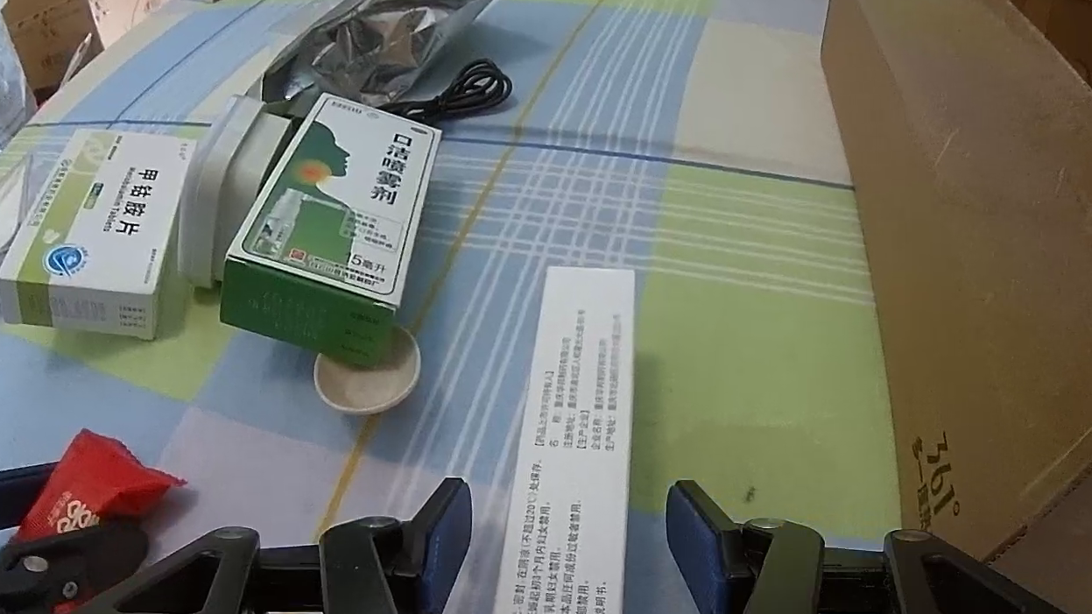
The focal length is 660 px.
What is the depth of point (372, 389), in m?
0.198
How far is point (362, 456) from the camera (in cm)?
19.4
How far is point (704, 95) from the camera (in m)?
0.329
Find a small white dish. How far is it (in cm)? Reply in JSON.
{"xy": [366, 379], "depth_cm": 20.0}
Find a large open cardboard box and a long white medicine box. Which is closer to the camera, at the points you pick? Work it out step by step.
Large open cardboard box: at (1032, 221), depth ≈ 11.3 cm
Long white medicine box: at (580, 432), depth ≈ 13.9 cm
Comparison: 11.3 < 13.9
Answer: large open cardboard box
